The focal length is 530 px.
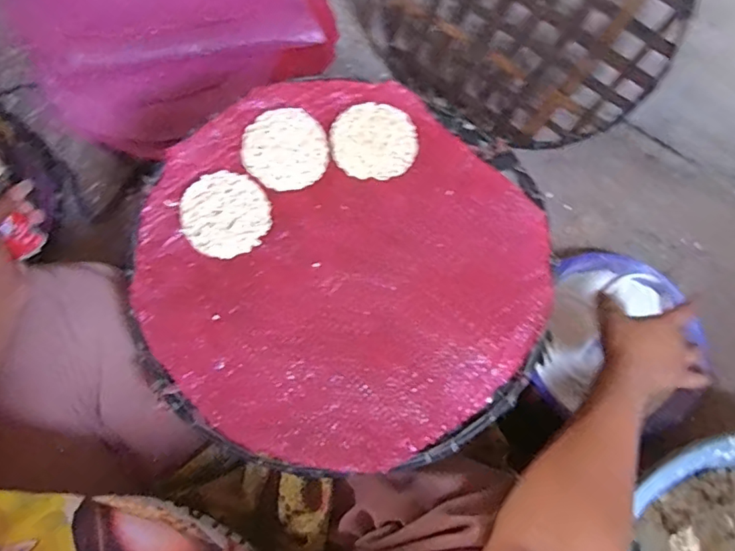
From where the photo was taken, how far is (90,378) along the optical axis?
464mm

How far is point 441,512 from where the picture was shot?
0.431 m

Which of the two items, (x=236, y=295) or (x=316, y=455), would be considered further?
(x=236, y=295)

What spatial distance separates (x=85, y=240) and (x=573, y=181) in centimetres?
65.9

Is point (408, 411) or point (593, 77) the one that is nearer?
point (408, 411)

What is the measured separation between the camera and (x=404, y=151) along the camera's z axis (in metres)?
0.497

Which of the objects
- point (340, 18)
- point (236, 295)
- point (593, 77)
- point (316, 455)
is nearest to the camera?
point (316, 455)

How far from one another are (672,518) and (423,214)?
419 millimetres

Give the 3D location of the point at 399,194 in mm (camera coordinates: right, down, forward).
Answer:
(29, -74, 491)

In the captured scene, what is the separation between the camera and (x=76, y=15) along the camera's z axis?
2.438 ft

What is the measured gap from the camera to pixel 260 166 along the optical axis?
48.2cm

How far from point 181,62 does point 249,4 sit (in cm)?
13.0

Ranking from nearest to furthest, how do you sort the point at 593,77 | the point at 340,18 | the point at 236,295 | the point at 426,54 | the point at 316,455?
the point at 316,455 < the point at 236,295 < the point at 593,77 < the point at 426,54 < the point at 340,18

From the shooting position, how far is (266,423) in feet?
1.375

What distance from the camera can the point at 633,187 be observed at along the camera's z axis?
2.405 feet

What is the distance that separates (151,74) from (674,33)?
63.9 centimetres

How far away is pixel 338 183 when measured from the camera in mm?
492

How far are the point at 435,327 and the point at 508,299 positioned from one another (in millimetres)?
66

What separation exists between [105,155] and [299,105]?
1.157 ft

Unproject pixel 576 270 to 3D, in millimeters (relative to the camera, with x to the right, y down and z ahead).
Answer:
(261, -6, 682)

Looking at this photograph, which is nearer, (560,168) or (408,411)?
(408,411)

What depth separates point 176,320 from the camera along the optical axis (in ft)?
1.427

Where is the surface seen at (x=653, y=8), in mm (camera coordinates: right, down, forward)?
(285, -267, 550)
